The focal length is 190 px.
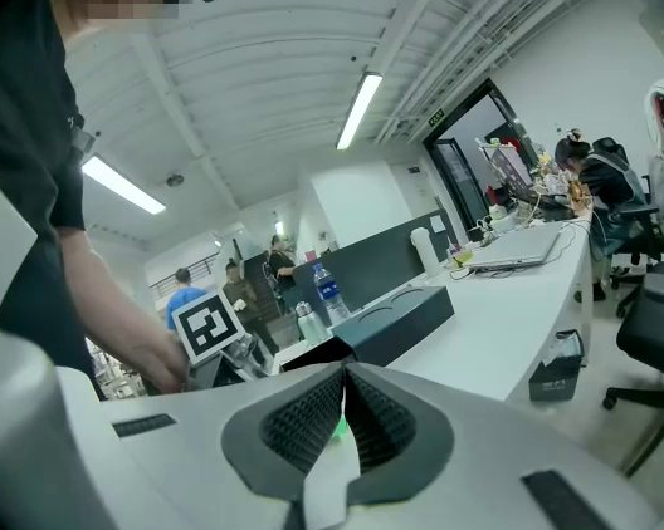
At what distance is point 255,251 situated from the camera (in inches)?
145.41

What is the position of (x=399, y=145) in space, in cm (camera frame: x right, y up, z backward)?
(127.7, 235.2, -320.7)

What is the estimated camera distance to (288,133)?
2157 millimetres

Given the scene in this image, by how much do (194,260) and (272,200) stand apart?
1.961 metres

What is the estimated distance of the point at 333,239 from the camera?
2796mm

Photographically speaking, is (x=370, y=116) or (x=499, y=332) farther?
(x=370, y=116)

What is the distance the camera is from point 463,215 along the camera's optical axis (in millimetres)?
3265

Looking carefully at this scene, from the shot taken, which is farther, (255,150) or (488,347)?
(255,150)

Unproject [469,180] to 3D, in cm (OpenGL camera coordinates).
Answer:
(293.1, 185.5, -330.3)

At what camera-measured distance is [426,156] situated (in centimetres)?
334.2

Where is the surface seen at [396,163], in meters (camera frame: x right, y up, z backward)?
(1.177, 1.888, -3.160)

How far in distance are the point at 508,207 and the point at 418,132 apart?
3039mm

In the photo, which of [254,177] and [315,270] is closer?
[315,270]

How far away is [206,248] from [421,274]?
12.720 feet

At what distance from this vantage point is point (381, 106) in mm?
2284

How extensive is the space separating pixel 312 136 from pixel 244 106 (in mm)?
1164

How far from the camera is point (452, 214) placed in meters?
3.270

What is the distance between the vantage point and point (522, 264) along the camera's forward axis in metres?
0.354

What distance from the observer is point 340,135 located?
214.4cm

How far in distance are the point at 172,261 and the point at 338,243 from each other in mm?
3250

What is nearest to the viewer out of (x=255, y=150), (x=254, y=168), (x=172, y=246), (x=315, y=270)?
(x=315, y=270)

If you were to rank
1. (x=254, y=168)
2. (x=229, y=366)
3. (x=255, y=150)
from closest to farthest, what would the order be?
1. (x=229, y=366)
2. (x=255, y=150)
3. (x=254, y=168)

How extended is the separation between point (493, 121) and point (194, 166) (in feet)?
14.775
